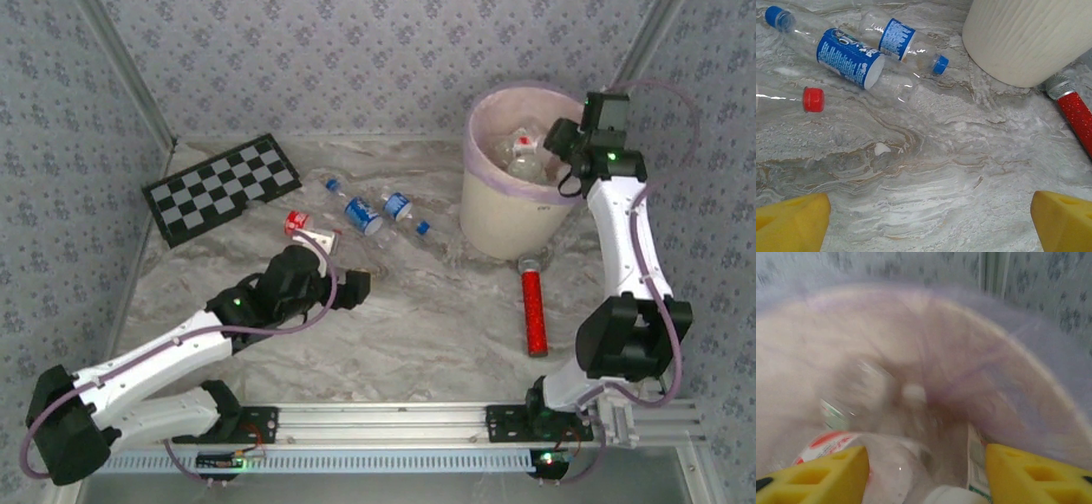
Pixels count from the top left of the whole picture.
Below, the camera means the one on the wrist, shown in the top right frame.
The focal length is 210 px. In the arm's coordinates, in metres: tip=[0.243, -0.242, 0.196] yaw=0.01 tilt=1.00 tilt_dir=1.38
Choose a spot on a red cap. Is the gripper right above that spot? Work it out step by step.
Red cap: at (813, 99)
Where the gripper would land: (885, 228)
Error right in the picture ≈ -0.104 m
Error up in the picture ≈ 0.132 m
Picture right, in the arm's axes = (cos(yaw), sin(yaw)) = (cos(0.01), sin(0.01)) = (1.000, 0.010)
Picture up, in the arm's axes = (-sin(yaw), cos(yaw)) = (-0.010, 1.000)
Move = error right × picture right + error up × picture up = -0.104 × (1.000, 0.010) + 0.132 × (-0.010, 1.000) = (-0.105, 0.131) m
Target = tip + move = (0.243, -0.242) + (-0.105, 0.131) = (0.138, -0.111) m
Distance to move = √((-0.105)² + 0.131²) = 0.168 m
Lined up (within 0.02 m)? 0.168 ≥ 0.02, so no
